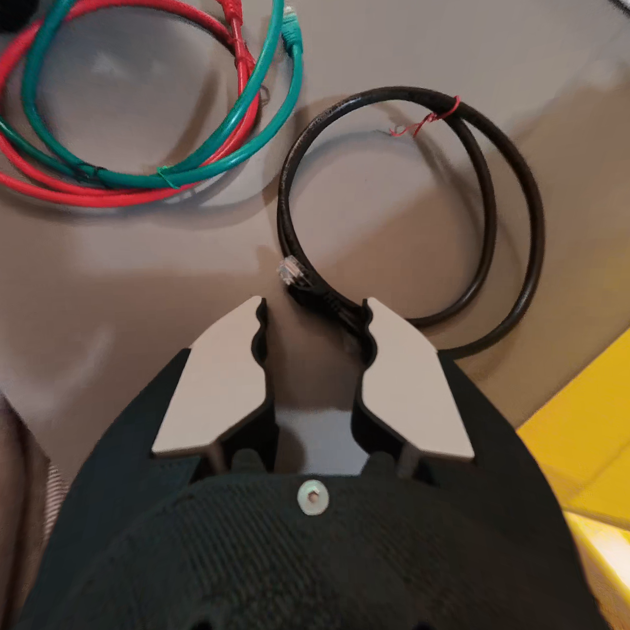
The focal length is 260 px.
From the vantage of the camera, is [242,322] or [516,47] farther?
[516,47]

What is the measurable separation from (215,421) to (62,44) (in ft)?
0.86

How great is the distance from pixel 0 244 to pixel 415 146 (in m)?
0.25

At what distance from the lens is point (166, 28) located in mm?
176

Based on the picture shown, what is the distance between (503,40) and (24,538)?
46.4 cm

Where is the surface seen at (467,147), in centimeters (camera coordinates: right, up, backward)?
(9.5, 10.5, -16.5)

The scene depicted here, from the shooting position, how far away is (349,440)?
14.1 centimetres

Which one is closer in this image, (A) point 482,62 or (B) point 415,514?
(B) point 415,514

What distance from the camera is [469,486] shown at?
5.6 centimetres

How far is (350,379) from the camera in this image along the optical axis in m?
0.15

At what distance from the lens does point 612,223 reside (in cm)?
17.0

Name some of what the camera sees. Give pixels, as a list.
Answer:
- coiled black ethernet cord (490, 211)

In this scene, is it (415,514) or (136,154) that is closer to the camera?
(415,514)

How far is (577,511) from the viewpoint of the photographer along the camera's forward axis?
0.09m

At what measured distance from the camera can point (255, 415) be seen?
7.0 centimetres

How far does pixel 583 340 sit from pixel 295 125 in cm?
22.0

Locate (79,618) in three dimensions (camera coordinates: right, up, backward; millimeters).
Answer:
(-33, -43, -37)

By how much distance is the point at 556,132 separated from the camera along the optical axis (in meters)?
0.18
